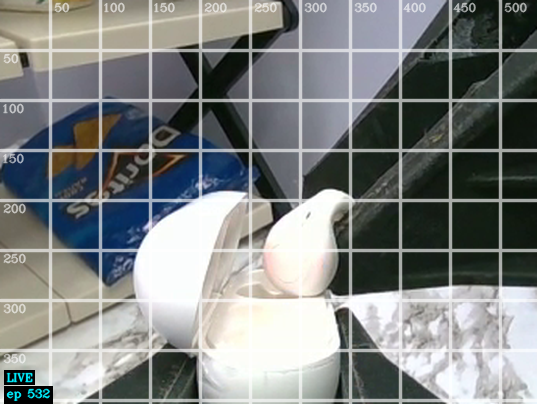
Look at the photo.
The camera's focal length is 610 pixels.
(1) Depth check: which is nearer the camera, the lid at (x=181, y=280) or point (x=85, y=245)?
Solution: The lid at (x=181, y=280).
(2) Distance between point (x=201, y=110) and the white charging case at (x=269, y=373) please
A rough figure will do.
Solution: Roughly 0.61m.
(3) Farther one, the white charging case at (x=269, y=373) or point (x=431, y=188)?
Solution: Point (x=431, y=188).
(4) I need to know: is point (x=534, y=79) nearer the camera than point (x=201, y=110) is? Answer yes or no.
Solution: Yes.
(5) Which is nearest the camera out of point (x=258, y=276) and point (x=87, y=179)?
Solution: Point (x=258, y=276).
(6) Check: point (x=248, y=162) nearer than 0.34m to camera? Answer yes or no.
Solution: No.
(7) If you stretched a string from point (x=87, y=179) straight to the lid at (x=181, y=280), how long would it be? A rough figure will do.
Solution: Roughly 0.56m.
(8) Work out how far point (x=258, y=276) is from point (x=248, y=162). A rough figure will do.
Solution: Roughly 0.55m.
